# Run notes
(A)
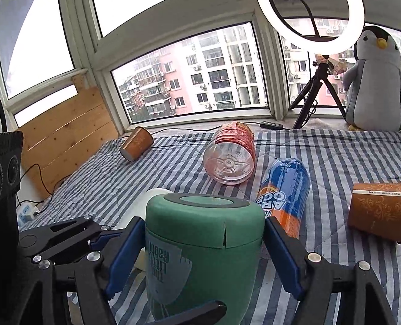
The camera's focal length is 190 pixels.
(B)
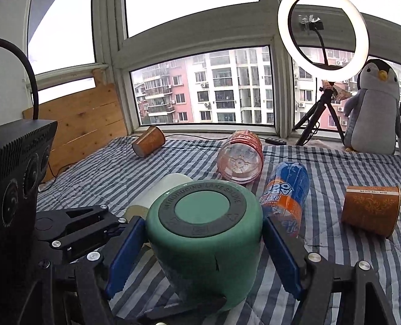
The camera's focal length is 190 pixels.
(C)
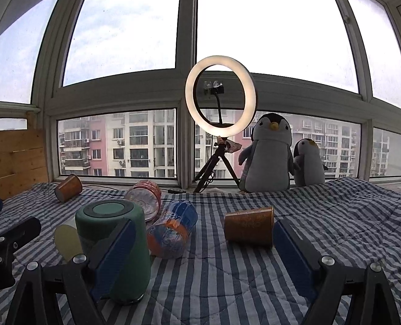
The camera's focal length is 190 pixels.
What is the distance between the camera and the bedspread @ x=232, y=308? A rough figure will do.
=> ~17 cm.
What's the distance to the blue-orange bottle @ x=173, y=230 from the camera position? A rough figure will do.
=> ~26 cm.
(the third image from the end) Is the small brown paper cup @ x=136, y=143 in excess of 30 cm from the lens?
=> Yes.
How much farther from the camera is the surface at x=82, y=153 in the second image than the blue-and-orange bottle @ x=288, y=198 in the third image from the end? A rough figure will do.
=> 47 cm.
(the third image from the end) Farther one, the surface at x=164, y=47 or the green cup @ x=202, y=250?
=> The surface at x=164, y=47.
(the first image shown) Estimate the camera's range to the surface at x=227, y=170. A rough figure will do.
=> ~30 cm.
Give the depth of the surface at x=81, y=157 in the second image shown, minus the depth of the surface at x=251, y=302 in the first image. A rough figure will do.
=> 50 cm.
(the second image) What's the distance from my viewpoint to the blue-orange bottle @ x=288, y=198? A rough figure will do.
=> ~19 cm.
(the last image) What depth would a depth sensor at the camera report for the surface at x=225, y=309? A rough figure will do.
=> ~16 cm.
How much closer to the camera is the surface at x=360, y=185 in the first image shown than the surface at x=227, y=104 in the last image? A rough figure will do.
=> 47 cm.
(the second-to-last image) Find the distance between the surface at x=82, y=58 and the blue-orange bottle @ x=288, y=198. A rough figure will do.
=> ~95 cm.
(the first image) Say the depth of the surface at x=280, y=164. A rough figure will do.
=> ~22 cm.
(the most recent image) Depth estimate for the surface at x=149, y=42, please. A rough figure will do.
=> ~65 cm.
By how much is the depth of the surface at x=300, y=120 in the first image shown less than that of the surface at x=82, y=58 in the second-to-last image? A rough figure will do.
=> 25 cm.
